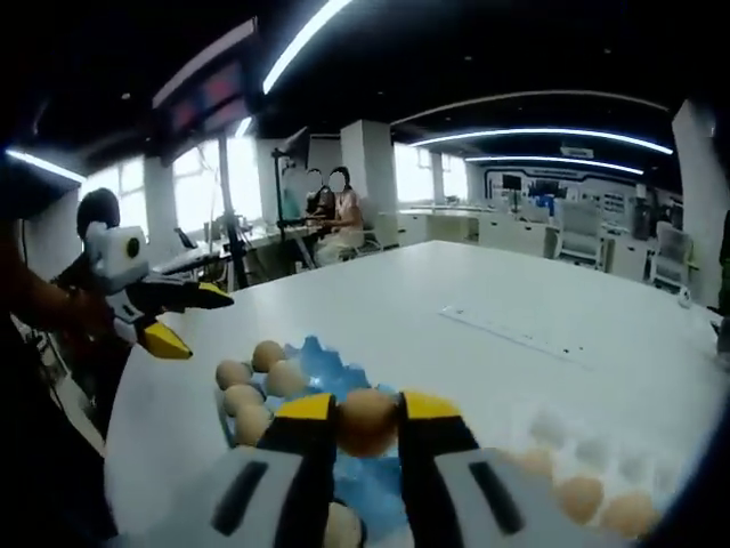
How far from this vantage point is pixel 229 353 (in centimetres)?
31.9

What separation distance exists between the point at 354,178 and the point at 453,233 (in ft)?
6.951

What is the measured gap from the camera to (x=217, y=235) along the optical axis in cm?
249.6

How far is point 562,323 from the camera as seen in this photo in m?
0.313

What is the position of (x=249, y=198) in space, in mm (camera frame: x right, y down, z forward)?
(-2239, -1585, 3907)

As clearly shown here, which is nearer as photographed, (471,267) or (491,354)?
(491,354)

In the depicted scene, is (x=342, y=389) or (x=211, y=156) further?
(x=211, y=156)

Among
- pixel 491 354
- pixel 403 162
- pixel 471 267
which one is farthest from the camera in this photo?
pixel 403 162

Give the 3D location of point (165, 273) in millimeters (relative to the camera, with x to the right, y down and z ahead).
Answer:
(-573, -26, 498)

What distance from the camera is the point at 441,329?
0.357 meters

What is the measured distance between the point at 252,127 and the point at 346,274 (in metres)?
4.518

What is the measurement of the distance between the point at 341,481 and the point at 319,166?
207.59 inches

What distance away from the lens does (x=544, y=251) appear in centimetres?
188.5

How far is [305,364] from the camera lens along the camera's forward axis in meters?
0.248

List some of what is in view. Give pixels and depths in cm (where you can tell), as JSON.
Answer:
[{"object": "egg", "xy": [366, 421], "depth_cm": 9.6}, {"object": "white tray", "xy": [593, 451]}]

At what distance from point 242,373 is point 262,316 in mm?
241

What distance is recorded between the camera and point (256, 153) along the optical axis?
3750mm

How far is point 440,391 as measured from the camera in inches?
9.25
